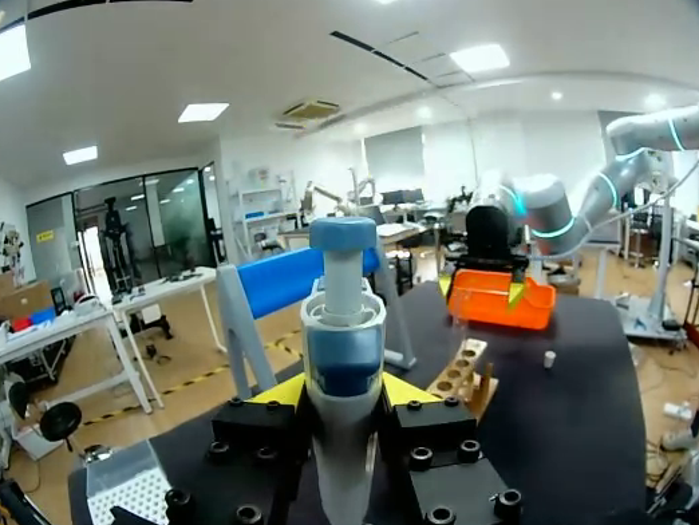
> Along the viewing direction, how far away is point (125, 102) (cm)?
199.7 cm.
> I want to know how far the pipette at (342, 362) is from the camera. (in cm)
9.8 cm.
> When you look at this picture and think about how far things are from the camera, which would you say is nearer, point (384, 48) or point (563, 311)?
Point (563, 311).
> Could you tell me how far apart the pipette at (342, 362) and point (125, 102) really are (cm)?
357.5 cm.
